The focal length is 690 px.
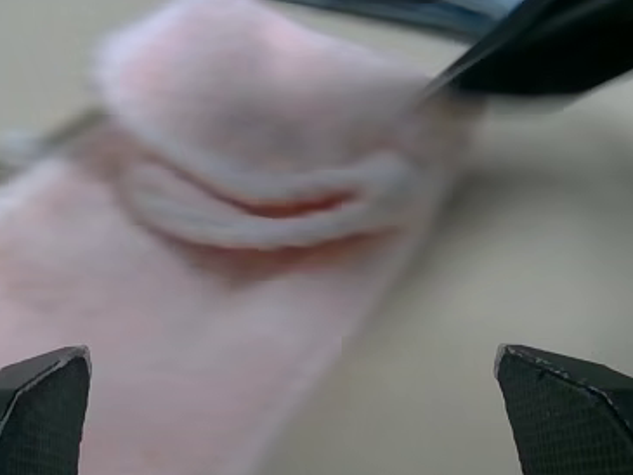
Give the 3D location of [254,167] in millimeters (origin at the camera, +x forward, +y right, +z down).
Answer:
(231, -21, -23)

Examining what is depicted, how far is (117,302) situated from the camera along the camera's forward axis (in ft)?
0.613

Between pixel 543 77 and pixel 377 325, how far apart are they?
0.246ft

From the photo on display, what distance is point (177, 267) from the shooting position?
0.201m

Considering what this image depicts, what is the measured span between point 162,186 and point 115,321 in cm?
6.0

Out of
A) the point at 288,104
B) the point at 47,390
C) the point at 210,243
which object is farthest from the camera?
the point at 288,104

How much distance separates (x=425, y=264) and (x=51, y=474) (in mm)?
155

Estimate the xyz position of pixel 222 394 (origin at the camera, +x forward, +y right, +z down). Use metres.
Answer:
(0.165, -0.023, 0.039)

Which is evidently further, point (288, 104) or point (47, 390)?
point (288, 104)

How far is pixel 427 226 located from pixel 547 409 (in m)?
0.142

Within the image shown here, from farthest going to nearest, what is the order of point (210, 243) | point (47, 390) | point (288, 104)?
1. point (288, 104)
2. point (210, 243)
3. point (47, 390)

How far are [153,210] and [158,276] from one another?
30 mm

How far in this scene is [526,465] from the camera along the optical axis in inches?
3.84

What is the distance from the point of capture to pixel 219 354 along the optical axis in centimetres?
17.6

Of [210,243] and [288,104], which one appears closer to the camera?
[210,243]

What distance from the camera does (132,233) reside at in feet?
0.692

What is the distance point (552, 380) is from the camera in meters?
0.090

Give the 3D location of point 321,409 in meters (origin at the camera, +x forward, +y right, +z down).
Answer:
(0.165, 0.001, 0.042)

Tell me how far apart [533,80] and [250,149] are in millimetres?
104

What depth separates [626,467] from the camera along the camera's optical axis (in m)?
0.072

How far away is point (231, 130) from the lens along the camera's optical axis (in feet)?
0.800

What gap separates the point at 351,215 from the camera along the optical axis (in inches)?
8.53
